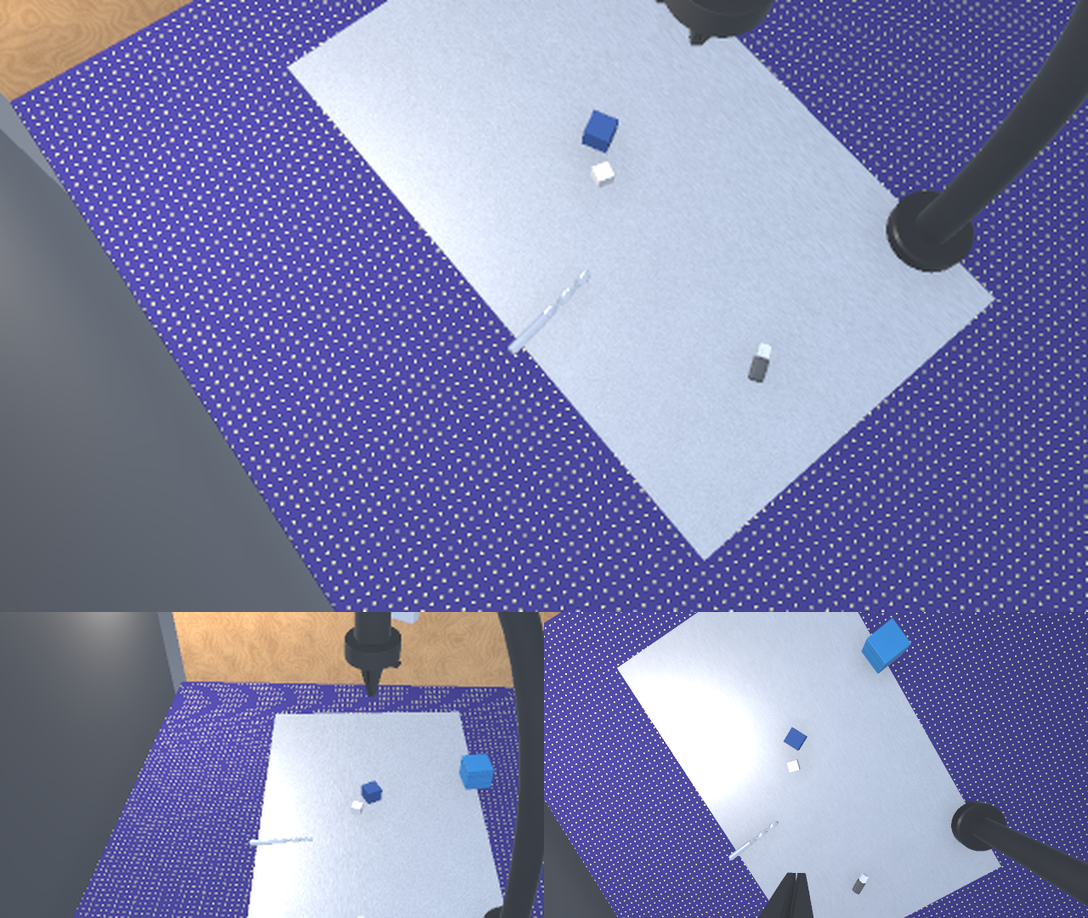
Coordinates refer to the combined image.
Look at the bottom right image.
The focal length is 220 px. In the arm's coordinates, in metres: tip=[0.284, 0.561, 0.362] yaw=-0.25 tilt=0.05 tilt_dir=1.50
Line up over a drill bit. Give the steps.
Drill bit: pixel (752, 840)
Where the gripper would land: (814, 780)
Offset right in the image ≈ -0.118 m
Offset up in the image ≈ -0.120 m
Image right, in the arm's axes = (cos(yaw), sin(yaw)) = (cos(-0.25), sin(-0.25)) = (0.969, -0.247)
Image up, in the arm's axes = (-sin(yaw), cos(yaw)) = (0.247, 0.969)
Move = offset right · image right + offset up · image up = -0.118 · (0.969, -0.247) + (-0.120) · (0.247, 0.969) = (-0.144, -0.087) m
New position = tip + move = (0.284, 0.561) + (-0.144, -0.087) = (0.140, 0.474) m
Distance to move = √((-0.144)² + (-0.087)²) = 0.168 m
Lined up already (within 0.02 m)? 0.168 ≥ 0.02, so no
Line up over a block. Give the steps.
Block: pixel (793, 766)
Where the gripper would land: (814, 780)
Offset right in the image ≈ -0.039 m
Offset up in the image ≈ 0.028 m
Image right, in the arm's axes = (cos(yaw), sin(yaw)) = (cos(-0.25), sin(-0.25)) = (0.969, -0.247)
Image up, in the arm's axes = (-sin(yaw), cos(yaw)) = (0.247, 0.969)
Move = offset right · image right + offset up · image up = -0.039 · (0.969, -0.247) + 0.028 · (0.247, 0.969) = (-0.031, 0.037) m
New position = tip + move = (0.284, 0.561) + (-0.031, 0.037) = (0.253, 0.598) m
Distance to move = √((-0.031)² + 0.037²) = 0.048 m
Lined up already (within 0.02 m)? 0.048 ≥ 0.02, so no
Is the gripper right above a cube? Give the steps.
Cube: pixel (795, 738)
Where the gripper would land: (814, 780)
Offset right in the image ≈ -0.035 m
Offset up in the image ≈ 0.077 m
Image right, in the arm's axes = (cos(yaw), sin(yaw)) = (cos(-0.25), sin(-0.25)) = (0.969, -0.247)
Image up, in the arm's axes = (-sin(yaw), cos(yaw)) = (0.247, 0.969)
Move = offset right · image right + offset up · image up = -0.035 · (0.969, -0.247) + 0.077 · (0.247, 0.969) = (-0.015, 0.083) m
New position = tip + move = (0.284, 0.561) + (-0.015, 0.083) = (0.269, 0.644) m
Distance to move = √((-0.015)² + 0.083²) = 0.084 m
Lined up (within 0.02 m)? 0.084 ≥ 0.02, so no
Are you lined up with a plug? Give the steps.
Plug: pixel (860, 883)
Where the gripper would land: (814, 780)
Offset right in the image ≈ 0.091 m
Offset up in the image ≈ -0.196 m
Image right, in the arm's axes = (cos(yaw), sin(yaw)) = (cos(-0.25), sin(-0.25)) = (0.969, -0.247)
Image up, in the arm's axes = (-sin(yaw), cos(yaw)) = (0.247, 0.969)
Move = offset right · image right + offset up · image up = 0.091 · (0.969, -0.247) + (-0.196) · (0.247, 0.969) = (0.040, -0.212) m
New position = tip + move = (0.284, 0.561) + (0.040, -0.212) = (0.324, 0.349) m
Distance to move = √(0.040² + (-0.212)²) = 0.216 m
Lined up (within 0.02 m)? 0.216 ≥ 0.02, so no
